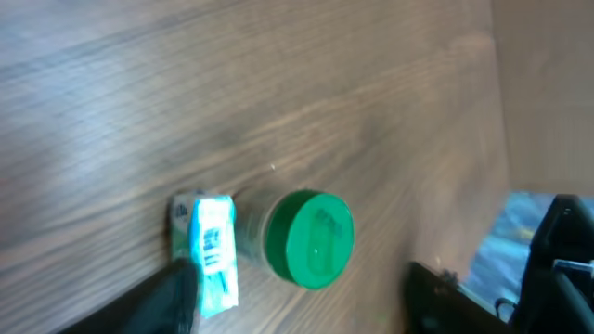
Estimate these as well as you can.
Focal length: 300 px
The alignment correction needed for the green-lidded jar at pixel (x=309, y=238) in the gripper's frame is 8mm right and 55mm down.
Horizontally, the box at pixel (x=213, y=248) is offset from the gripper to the left.
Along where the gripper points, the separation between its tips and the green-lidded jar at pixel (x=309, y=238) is 84mm.
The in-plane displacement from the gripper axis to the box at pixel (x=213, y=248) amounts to 52mm left and 54mm down.
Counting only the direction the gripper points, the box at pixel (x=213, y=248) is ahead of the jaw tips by 74mm.
